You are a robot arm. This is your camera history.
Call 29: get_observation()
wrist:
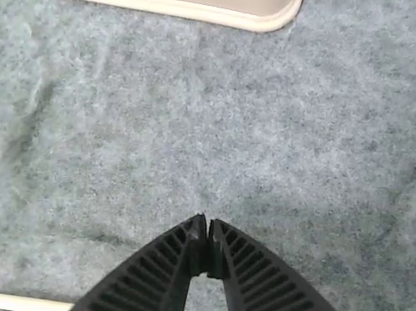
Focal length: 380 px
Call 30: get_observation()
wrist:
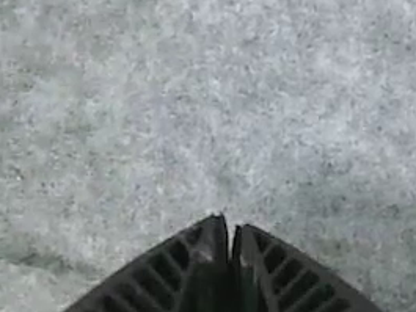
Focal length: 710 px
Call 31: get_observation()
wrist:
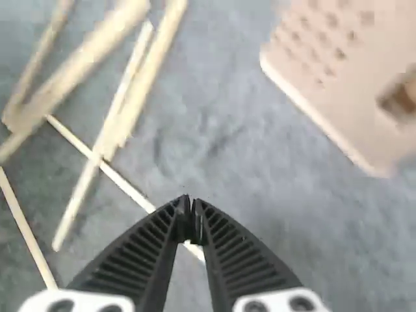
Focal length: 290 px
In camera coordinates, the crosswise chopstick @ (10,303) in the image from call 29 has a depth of 6.2 inches.
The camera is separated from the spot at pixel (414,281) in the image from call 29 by 5.4 inches.
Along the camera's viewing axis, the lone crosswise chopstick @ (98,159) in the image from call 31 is 8.7 inches out.
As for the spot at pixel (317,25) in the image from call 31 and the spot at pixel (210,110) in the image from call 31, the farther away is the spot at pixel (210,110) in the image from call 31.
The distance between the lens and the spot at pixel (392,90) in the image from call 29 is 6.4 inches.
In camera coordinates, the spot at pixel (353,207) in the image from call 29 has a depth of 5.9 inches.
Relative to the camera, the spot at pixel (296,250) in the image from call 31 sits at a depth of 8.4 inches.
